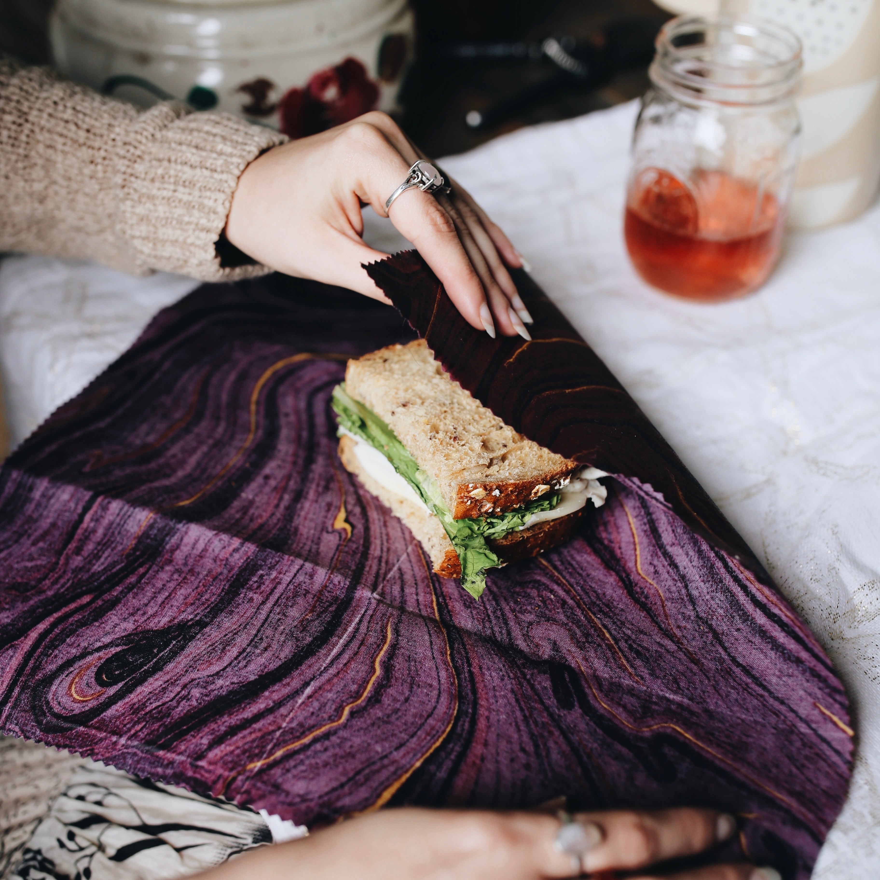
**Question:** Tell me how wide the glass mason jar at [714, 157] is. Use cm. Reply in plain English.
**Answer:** About 7.3 cm.

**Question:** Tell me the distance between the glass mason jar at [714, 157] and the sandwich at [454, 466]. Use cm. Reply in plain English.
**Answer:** About 20.8 cm, straight-line.

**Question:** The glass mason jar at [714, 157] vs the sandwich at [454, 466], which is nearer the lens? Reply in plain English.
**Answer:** Looks like the sandwich.

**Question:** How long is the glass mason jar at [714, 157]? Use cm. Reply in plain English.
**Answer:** I'd guess 12.8 cm.

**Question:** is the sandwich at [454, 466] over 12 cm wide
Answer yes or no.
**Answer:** No

